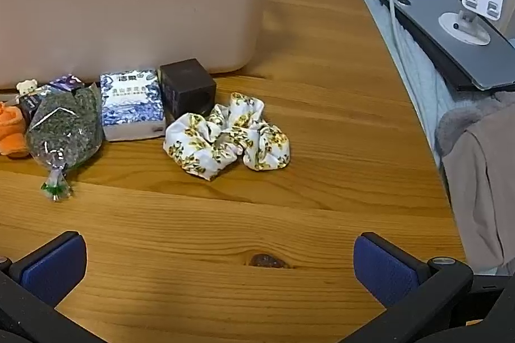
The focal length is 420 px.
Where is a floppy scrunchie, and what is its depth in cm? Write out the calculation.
Pixel: (205, 146)
Endpoints: (163, 145), (277, 127)
Size in the image = sqrt((277 - 163)^2 + (145 - 127)^2) = 115 px
True size ≈ 8.4 cm
Distance from the camera = focal length * true size / size in the image = 420 * 8.4 / 115 = 30.7 cm
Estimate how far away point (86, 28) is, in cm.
30.1
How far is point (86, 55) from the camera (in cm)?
31.9
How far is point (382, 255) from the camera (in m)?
0.112
